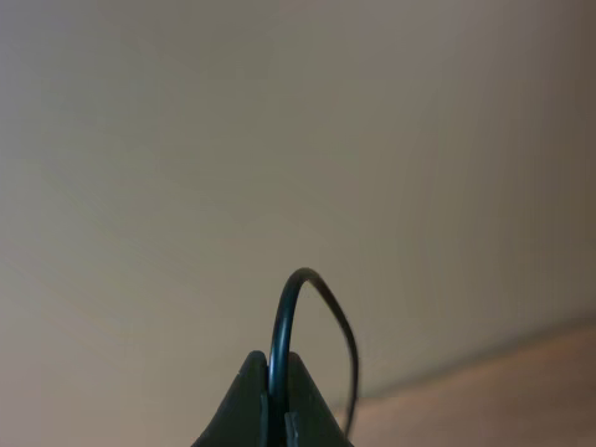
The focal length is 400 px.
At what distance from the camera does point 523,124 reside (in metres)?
0.441

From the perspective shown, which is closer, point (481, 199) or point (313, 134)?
point (313, 134)

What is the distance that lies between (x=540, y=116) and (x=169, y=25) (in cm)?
39.0

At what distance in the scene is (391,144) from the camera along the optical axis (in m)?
0.447

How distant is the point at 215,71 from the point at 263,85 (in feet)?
0.164

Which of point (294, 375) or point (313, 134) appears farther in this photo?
point (313, 134)

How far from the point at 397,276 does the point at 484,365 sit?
210mm

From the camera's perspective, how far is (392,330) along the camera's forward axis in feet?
1.974

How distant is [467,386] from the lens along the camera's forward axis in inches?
23.61

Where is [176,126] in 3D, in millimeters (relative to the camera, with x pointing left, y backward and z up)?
(130, -423, 104)

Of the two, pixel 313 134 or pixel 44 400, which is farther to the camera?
pixel 44 400

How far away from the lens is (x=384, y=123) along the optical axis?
435 millimetres

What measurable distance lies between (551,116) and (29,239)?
62.3 cm

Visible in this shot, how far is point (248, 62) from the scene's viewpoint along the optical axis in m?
0.394

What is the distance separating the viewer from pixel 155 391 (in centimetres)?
66.0

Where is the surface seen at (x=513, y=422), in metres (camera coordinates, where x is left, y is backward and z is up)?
(-0.278, -0.535, -0.258)

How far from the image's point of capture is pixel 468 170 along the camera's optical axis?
18.39 inches
